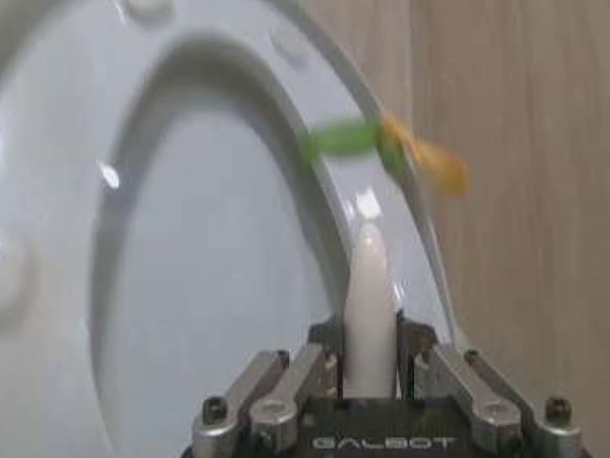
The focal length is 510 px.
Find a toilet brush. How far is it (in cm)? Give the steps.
Location: (369, 307)
Endpoints: (345, 308), (397, 311)
Size in the image = √((397 − 345)² + (311 − 308)²) = 52 px
Actual size ≈ 2.0 cm
Depth = focal length × actual size / size in the image = 510 × 2.0 / 52 = 19.6 cm
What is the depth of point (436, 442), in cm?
12.4
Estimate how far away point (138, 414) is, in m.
0.355
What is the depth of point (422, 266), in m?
0.456
